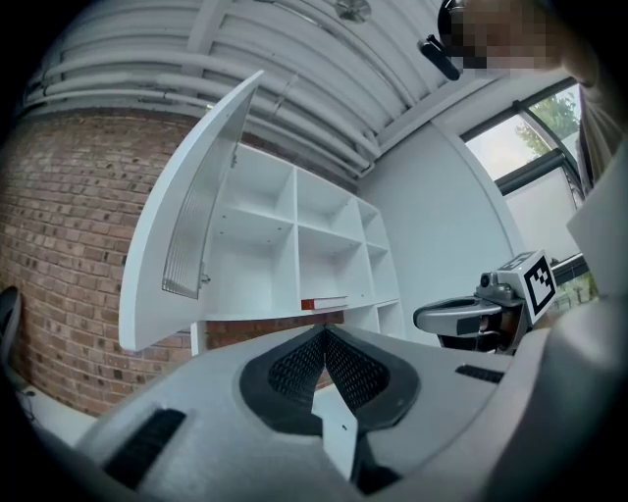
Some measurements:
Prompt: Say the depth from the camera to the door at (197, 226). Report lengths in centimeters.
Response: around 21.4 centimeters

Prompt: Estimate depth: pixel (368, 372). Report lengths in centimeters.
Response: around 6.0 centimeters

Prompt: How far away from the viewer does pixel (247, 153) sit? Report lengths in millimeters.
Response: around 522 millimeters

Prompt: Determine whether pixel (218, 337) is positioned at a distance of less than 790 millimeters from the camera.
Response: yes

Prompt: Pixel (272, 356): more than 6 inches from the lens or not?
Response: no

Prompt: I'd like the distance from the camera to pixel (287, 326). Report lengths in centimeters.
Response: around 68.0 centimeters

